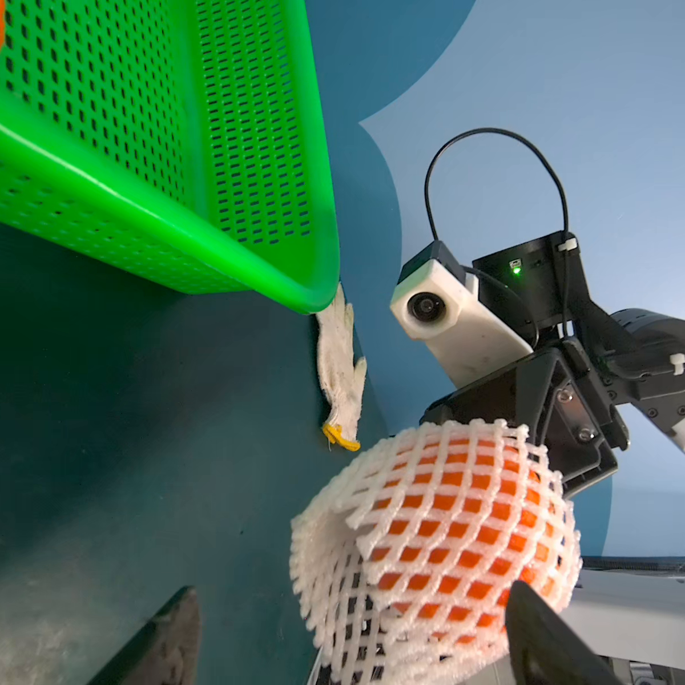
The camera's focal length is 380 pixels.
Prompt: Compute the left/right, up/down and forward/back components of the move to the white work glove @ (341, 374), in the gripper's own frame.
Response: Left by 1.7 cm, down by 12.3 cm and forward by 33.1 cm.

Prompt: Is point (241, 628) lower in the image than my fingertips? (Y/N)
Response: Y.

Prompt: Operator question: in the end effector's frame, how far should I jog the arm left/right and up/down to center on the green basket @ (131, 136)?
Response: Left by 13.4 cm and up by 9.9 cm.

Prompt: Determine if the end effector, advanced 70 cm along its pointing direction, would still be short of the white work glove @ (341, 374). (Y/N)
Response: N.

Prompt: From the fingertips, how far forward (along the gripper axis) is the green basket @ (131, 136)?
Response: 20.0 cm.

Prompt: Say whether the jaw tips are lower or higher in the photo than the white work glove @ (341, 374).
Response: Lower.

